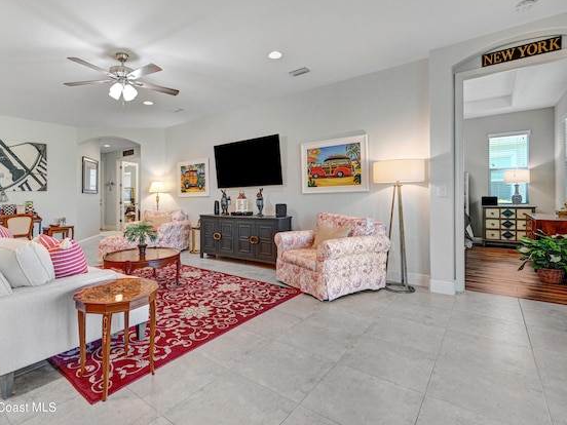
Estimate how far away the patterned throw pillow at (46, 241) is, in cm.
224.9
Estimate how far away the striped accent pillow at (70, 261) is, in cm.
208.2
